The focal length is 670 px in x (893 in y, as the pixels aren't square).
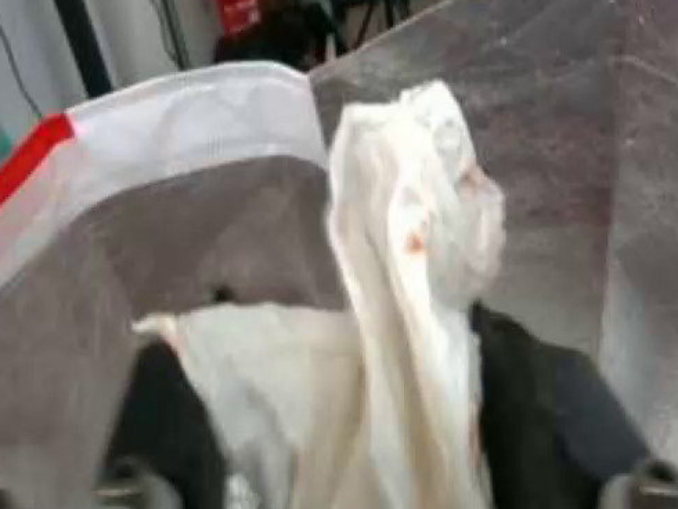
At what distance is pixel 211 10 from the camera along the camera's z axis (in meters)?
2.607

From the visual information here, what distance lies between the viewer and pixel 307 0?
283.7cm

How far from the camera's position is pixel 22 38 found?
1146 mm

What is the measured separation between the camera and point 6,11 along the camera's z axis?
1105 mm

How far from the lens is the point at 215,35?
2675 millimetres
